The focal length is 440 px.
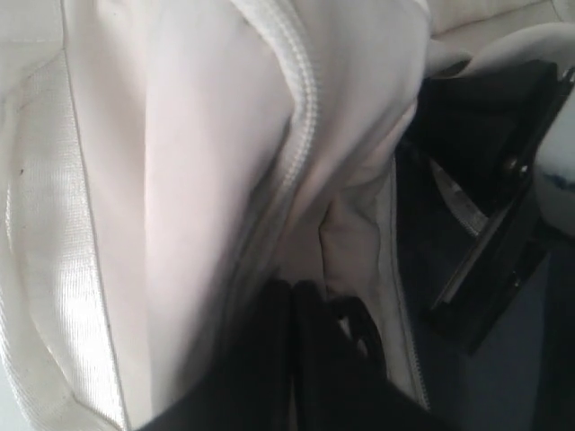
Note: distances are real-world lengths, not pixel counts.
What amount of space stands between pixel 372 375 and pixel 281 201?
4.6 cm

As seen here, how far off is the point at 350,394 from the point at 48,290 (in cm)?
13.5

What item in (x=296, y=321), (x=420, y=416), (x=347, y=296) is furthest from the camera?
(x=347, y=296)

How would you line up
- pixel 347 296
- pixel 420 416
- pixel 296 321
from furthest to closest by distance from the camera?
pixel 347 296 → pixel 296 321 → pixel 420 416

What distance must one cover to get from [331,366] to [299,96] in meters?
0.06

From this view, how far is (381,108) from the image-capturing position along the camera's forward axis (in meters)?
0.12

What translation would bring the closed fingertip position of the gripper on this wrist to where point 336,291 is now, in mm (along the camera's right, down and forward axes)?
(15, 0, 28)

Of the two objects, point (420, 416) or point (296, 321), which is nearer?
point (420, 416)

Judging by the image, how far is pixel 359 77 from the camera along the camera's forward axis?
11.2 centimetres

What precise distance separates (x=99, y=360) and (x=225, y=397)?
0.12m

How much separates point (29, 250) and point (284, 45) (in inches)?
4.90

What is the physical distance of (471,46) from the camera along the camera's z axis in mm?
291

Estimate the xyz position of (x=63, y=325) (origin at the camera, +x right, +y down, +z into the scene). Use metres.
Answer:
(-0.082, 0.048, 0.164)

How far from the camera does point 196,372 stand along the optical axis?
10.1 cm

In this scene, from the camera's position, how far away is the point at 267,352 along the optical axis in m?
0.08

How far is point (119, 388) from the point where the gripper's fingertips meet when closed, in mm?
89

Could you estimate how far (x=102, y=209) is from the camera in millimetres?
164

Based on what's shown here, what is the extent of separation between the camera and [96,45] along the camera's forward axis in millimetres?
164

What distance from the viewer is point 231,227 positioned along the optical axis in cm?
9.8

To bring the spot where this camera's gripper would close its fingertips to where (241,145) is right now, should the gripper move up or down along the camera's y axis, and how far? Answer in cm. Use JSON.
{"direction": "up", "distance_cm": 4.3}

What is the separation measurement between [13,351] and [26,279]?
0.02 meters

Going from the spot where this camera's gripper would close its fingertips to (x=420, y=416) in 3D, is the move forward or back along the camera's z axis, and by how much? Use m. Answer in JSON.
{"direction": "back", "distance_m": 0.057}

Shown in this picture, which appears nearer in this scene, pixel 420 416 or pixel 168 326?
pixel 420 416

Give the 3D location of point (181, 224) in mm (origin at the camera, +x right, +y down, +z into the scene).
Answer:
(-24, 7, 100)

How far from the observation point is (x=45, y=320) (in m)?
0.16

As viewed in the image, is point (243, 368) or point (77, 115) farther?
point (77, 115)

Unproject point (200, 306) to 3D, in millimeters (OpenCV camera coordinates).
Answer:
(-19, 25, 98)
